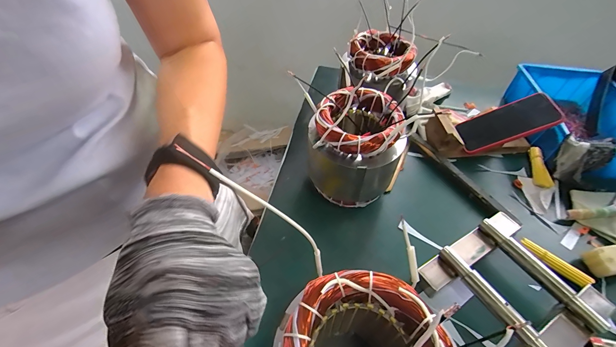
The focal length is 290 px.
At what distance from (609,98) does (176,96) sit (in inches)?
35.17

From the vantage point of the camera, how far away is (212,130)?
0.896ft

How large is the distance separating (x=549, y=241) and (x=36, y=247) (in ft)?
2.247

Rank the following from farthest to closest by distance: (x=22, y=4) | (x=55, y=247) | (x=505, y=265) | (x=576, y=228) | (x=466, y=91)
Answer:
(x=466, y=91) > (x=576, y=228) > (x=505, y=265) > (x=55, y=247) > (x=22, y=4)

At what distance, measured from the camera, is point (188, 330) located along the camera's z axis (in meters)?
0.140

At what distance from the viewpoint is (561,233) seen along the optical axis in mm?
495

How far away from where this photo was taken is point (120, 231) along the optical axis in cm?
29.1

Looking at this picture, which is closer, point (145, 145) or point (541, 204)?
point (145, 145)

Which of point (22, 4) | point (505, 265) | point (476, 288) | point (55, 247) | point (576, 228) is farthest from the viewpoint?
point (576, 228)

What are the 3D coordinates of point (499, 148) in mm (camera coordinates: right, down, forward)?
(398, -52, 602)

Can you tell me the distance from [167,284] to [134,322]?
3.4cm

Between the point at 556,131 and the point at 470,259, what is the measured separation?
0.342 meters

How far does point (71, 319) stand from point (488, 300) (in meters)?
0.493

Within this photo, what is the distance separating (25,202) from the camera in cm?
21.4

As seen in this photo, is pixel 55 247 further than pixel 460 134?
No

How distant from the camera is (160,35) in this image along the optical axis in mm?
276

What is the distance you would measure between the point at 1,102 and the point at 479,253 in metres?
0.535

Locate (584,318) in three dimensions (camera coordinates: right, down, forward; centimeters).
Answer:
(35.6, 18.6, 37.3)

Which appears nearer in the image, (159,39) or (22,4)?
(22,4)

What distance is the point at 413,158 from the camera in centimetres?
59.8

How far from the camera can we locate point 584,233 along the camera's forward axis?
1.622ft

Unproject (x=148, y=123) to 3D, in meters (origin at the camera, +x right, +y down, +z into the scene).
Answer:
(-0.163, -0.051, 0.294)

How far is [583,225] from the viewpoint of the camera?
0.505m
